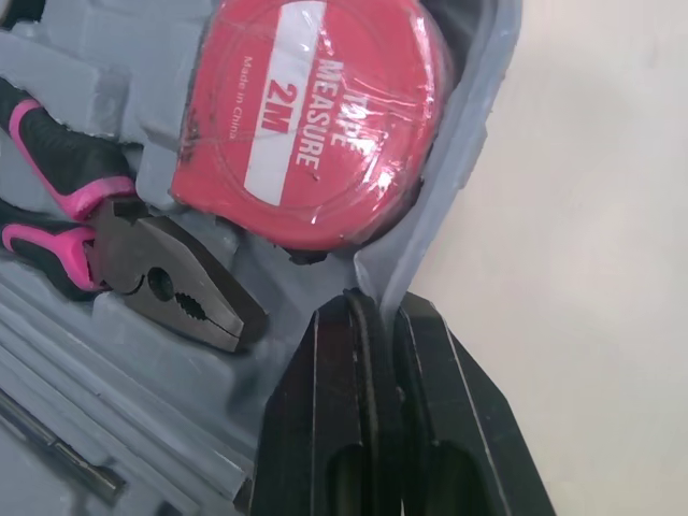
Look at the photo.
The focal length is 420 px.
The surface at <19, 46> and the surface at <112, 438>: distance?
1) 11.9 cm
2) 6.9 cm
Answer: 1) 11.9 cm
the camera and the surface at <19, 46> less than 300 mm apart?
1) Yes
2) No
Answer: 1) Yes
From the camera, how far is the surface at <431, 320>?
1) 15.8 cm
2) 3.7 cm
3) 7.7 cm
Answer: 3) 7.7 cm
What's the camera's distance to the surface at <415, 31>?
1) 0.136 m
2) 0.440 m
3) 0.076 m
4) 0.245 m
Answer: 3) 0.076 m
